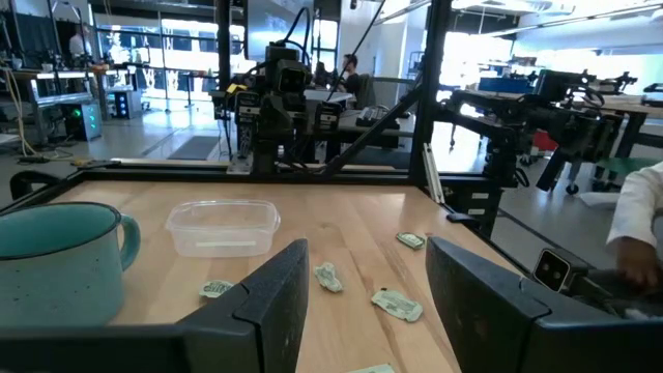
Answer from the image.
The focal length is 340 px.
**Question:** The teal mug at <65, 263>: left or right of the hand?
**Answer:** Left.

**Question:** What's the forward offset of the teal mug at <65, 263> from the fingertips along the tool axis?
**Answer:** About 0.135 meters.

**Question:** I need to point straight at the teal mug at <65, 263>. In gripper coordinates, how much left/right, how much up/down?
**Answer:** Left by 0.229 meters / down by 0.093 meters.

